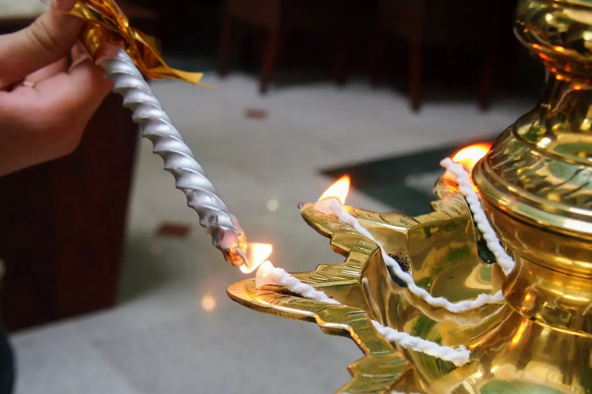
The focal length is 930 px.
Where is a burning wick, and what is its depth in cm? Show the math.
Location: (337, 210)
Endpoints: (321, 196), (467, 310)
Size in the image = sqrt((467 - 321)^2 + (310 - 196)^2) = 185 px
Actual size: about 13.7 cm
Depth = focal length * actual size / size in the image = 930 * 13.7 / 185 = 68.9 cm
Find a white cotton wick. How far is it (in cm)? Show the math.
Location: (386, 332)
Endpoints: (259, 270), (464, 362)
Size in the image = sqrt((464 - 259)^2 + (362 - 270)^2) = 225 px
Actual size: about 14.7 cm
Depth = focal length * actual size / size in the image = 930 * 14.7 / 225 = 60.8 cm
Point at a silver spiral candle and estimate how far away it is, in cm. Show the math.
Location: (177, 157)
Endpoints: (112, 58), (245, 262)
Size in the image = sqrt((245 - 112)^2 + (262 - 58)^2) = 244 px
Actual size: about 15.6 cm
Depth = focal length * actual size / size in the image = 930 * 15.6 / 244 = 59.5 cm
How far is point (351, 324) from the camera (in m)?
0.57
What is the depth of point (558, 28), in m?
0.53
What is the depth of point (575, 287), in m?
0.58
